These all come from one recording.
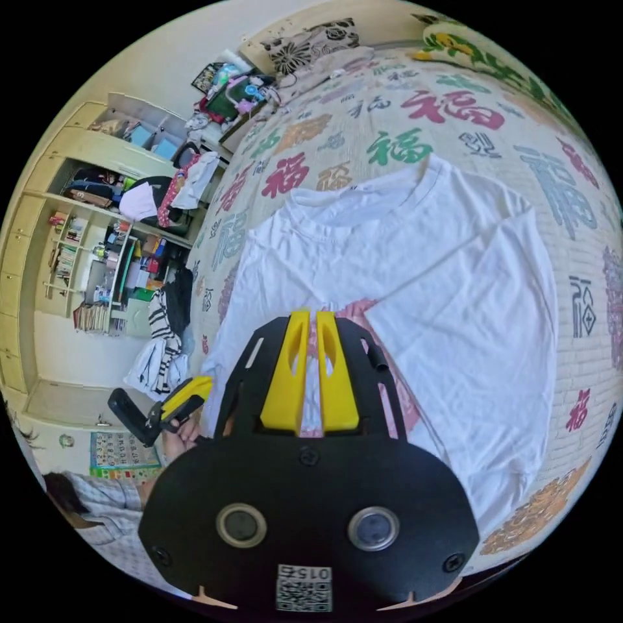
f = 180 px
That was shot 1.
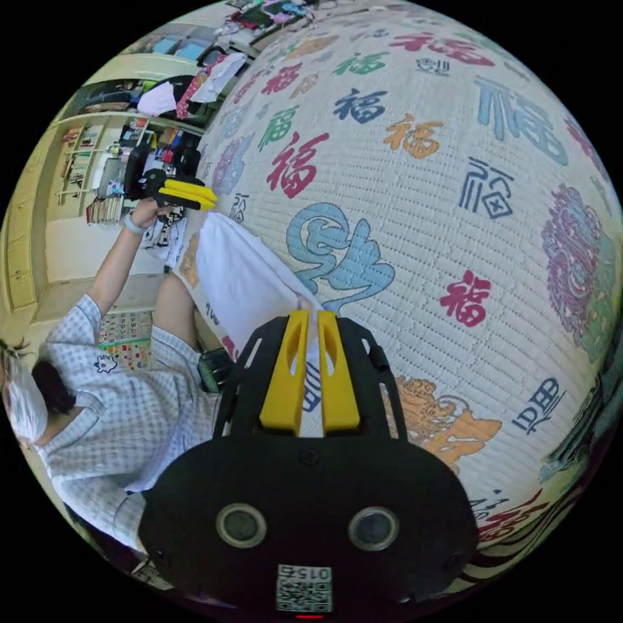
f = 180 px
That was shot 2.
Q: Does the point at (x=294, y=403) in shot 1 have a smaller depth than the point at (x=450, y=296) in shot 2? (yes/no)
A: yes
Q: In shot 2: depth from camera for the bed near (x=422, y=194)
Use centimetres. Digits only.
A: 13.2
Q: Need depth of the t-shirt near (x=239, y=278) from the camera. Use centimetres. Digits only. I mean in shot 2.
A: 28.0
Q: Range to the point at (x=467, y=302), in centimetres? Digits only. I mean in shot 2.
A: 12.6
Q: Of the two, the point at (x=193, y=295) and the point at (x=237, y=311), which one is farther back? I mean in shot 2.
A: point at (x=193, y=295)
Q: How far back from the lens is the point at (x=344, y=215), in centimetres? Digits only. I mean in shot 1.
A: 22.0
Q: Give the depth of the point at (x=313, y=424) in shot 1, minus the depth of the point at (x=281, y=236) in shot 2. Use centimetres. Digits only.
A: -5.0
